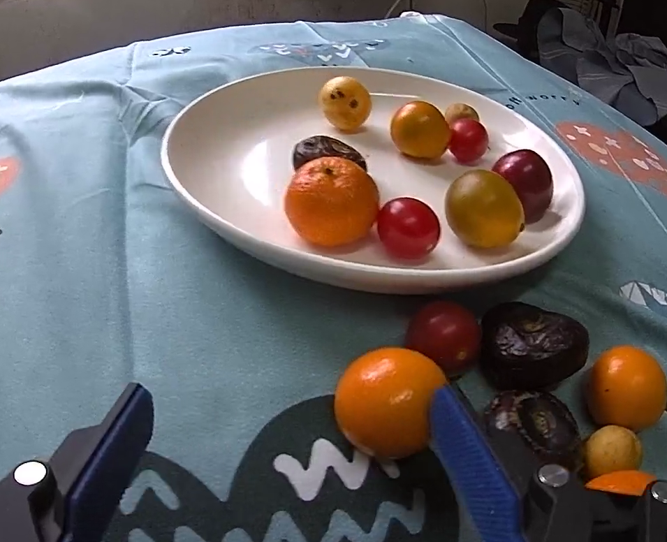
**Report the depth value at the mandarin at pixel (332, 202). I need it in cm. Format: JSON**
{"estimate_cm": 18.9}

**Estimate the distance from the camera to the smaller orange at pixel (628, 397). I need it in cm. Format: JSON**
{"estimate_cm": 13.5}

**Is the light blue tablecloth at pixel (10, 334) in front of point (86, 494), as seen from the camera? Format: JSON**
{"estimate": false}

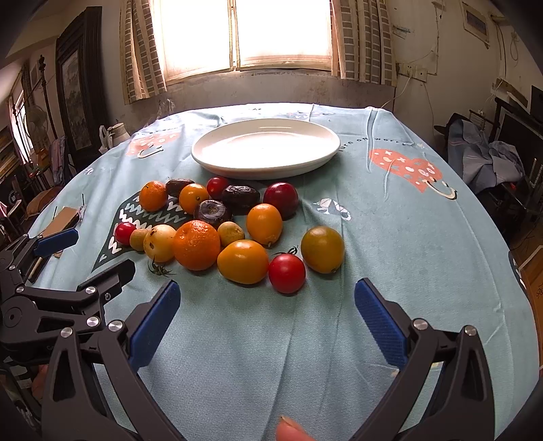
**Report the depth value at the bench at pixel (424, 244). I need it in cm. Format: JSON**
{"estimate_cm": 17.4}

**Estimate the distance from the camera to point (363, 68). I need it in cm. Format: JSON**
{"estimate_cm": 69.7}

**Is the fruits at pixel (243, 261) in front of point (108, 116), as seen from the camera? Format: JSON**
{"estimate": true}

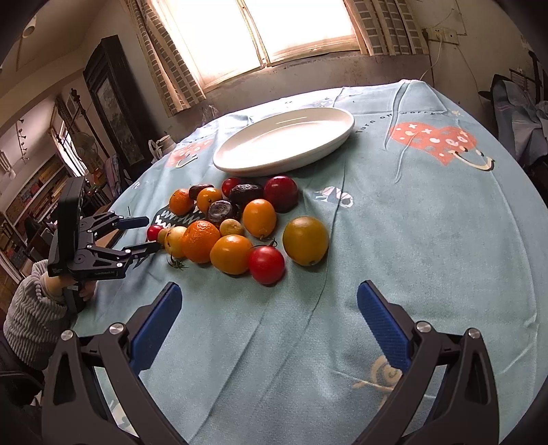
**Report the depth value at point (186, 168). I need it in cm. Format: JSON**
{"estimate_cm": 45.8}

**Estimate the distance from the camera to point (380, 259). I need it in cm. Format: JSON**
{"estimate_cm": 14.4}

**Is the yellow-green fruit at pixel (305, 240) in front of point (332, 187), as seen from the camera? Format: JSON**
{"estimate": true}

